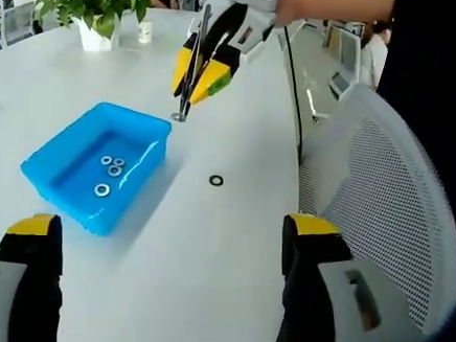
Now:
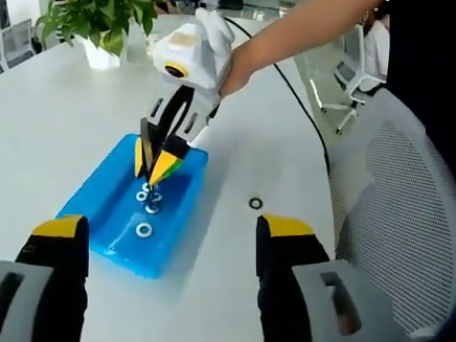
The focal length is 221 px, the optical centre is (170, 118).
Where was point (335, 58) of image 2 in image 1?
[331, 68]
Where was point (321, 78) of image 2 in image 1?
[317, 89]
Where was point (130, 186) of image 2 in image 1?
[98, 151]
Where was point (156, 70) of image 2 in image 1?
[144, 56]
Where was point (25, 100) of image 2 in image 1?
[17, 74]
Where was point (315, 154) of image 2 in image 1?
[287, 143]
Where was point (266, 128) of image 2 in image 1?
[240, 114]
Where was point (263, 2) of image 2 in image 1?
hidden
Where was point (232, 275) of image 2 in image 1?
[181, 245]
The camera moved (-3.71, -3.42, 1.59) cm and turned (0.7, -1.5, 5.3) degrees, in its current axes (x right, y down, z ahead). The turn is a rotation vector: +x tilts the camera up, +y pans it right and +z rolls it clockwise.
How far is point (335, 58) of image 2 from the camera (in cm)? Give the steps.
In image 1: (331, 68)
Lens distortion: too large to triangulate
Depth by eye ≈ 294.8 cm
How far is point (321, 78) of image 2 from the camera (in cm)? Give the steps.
In image 1: (317, 89)
Lens distortion: too large to triangulate
Depth by eye ≈ 226.4 cm
